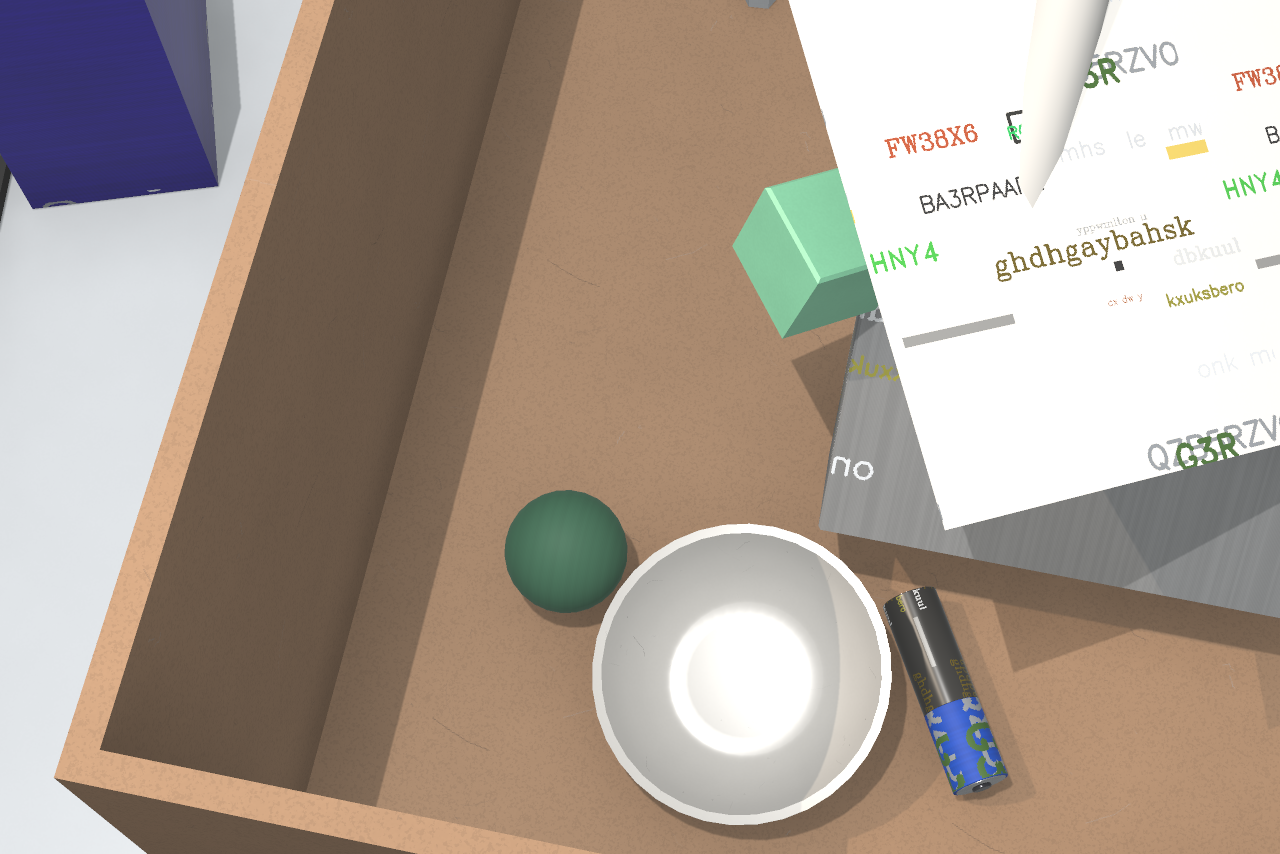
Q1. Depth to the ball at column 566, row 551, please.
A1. about 63.2cm

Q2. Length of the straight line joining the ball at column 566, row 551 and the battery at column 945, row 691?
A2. about 12.8cm

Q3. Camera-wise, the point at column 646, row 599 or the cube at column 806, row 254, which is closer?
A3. the cube at column 806, row 254

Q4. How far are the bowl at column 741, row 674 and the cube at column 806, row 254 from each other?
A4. about 15.4cm

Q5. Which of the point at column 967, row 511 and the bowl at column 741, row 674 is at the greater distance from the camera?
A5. the bowl at column 741, row 674

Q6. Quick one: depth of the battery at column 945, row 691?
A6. about 63.6cm

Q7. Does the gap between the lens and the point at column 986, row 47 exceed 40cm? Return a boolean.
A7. true

